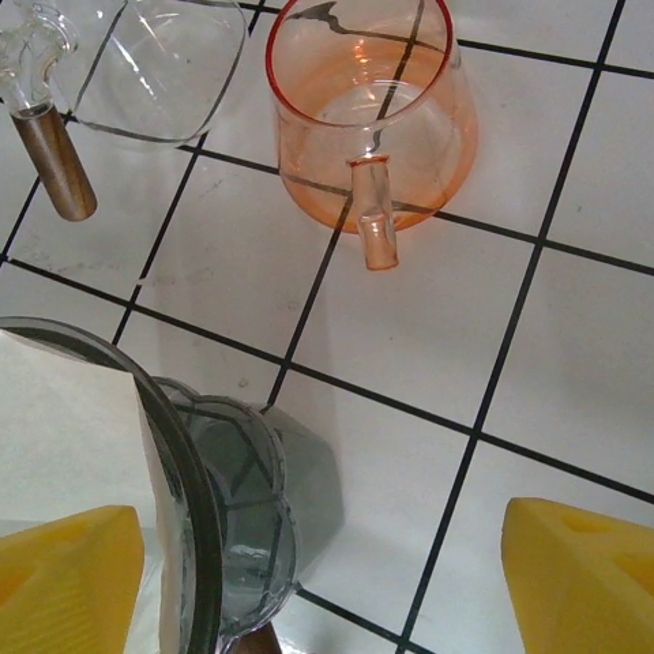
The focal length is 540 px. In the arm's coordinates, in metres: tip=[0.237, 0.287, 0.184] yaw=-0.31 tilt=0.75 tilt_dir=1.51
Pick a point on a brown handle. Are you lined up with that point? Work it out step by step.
Brown handle: at (42, 132)
Going straight down, the gripper lands at: (398, 494)
Gap right in the image ≈ -0.147 m
Gap up in the image ≈ 0.164 m
Image right, in the arm's axes = (cos(yaw), sin(yaw)) = (cos(-0.31), sin(-0.31)) = (0.952, -0.305)
Image up, in the arm's axes = (-sin(yaw), cos(yaw)) = (0.305, 0.952)
Move = gap right · image right + gap up · image up = -0.147 · (0.952, -0.305) + 0.164 · (0.305, 0.952) = (-0.090, 0.201) m
New position = tip + move = (0.237, 0.287) + (-0.090, 0.201) = (0.147, 0.488) m
Distance to move = √((-0.090)² + 0.201²) = 0.220 m
Lined up (within 0.02 m)? 0.220 ≥ 0.02, so no
